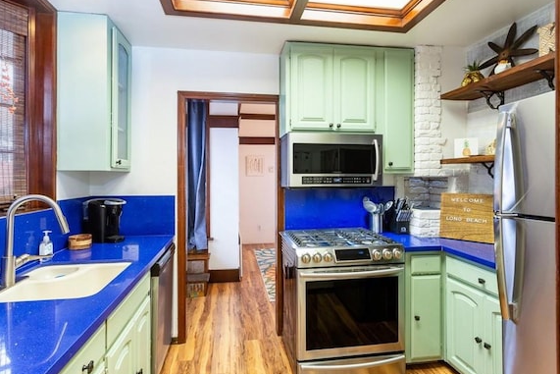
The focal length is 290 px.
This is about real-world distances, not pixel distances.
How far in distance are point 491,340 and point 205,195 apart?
10.0 ft

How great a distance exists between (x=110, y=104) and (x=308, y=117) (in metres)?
1.41

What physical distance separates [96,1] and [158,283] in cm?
177

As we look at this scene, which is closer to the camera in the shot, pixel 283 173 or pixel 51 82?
pixel 51 82

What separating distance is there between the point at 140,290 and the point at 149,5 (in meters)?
1.69

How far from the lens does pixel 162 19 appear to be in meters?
1.93

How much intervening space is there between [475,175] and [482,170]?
0.08m

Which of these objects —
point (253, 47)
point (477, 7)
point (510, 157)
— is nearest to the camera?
point (510, 157)

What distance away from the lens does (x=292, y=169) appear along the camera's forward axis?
7.27 ft

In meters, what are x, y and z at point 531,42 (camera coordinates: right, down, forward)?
(1.71, -0.99, 2.03)

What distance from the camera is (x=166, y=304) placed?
2.10 m

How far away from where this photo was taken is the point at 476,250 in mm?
1965

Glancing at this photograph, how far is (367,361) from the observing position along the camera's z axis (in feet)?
6.63

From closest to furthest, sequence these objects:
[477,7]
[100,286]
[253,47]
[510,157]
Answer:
[510,157]
[100,286]
[477,7]
[253,47]

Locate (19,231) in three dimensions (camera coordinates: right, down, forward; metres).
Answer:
(-1.34, 0.23, 1.48)

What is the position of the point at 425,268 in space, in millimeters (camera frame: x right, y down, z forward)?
(1029, 577, 2120)

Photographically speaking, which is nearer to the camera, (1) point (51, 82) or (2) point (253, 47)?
(1) point (51, 82)

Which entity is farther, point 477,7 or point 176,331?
point 176,331

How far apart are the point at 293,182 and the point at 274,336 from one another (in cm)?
140

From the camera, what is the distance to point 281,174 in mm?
2513

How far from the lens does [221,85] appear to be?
245 cm

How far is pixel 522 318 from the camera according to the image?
1.26 metres

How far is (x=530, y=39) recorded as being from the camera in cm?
203
